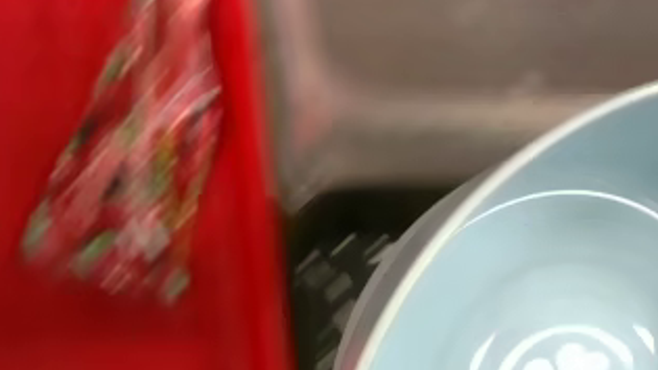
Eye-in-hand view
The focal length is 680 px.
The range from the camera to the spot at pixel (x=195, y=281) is 248 millimeters.
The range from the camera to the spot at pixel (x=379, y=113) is 279 millimeters.
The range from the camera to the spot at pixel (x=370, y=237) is 247 millimeters.
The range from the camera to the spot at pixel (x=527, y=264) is 125 millimeters.
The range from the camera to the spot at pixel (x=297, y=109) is 270 millimeters.
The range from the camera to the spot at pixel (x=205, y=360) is 240 millimeters.
